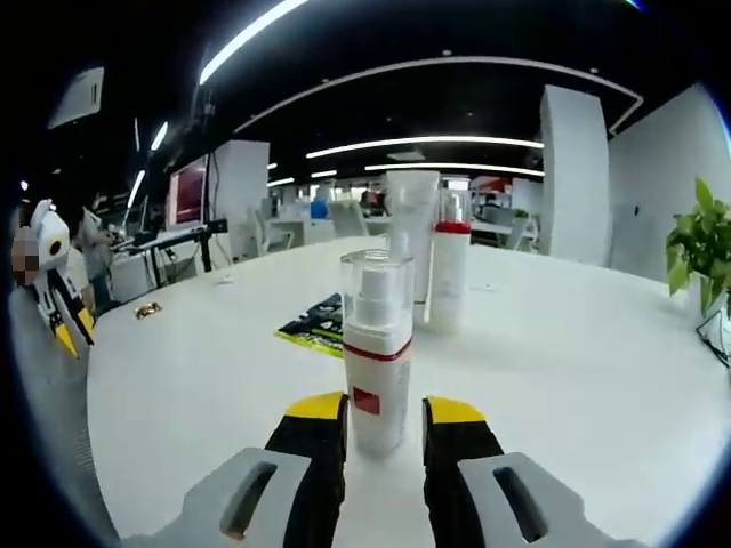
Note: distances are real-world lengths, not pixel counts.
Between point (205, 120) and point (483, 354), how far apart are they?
1098 millimetres

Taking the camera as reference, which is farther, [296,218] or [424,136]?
[424,136]

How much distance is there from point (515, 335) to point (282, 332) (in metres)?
0.290

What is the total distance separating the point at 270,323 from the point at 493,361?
0.278 meters

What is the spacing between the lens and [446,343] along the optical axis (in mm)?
260

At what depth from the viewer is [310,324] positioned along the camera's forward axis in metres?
0.292

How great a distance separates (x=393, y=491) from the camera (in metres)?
0.100

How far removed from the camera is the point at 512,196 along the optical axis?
14.481ft

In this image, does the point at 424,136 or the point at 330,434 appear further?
the point at 424,136

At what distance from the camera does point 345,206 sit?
196.9cm

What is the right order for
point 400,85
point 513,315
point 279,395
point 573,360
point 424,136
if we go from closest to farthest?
point 279,395, point 573,360, point 513,315, point 400,85, point 424,136

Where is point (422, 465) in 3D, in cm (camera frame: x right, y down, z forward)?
(2.6, 11.1, 11.8)

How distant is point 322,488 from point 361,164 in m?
5.793

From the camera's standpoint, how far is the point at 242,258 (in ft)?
13.175

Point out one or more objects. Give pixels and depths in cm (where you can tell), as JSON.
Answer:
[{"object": "white table", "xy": [594, 377]}, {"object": "red-capped white bottle", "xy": [446, 274], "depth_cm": 25.3}, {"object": "tall white tube", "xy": [411, 228], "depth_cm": 25.6}, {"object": "white pump bottle", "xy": [377, 343], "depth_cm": 9.3}]

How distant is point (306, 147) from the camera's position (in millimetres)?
4714

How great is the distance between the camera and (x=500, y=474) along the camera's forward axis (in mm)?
47

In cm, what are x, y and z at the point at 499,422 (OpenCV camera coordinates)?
(8.9, 10.2, 14.4)
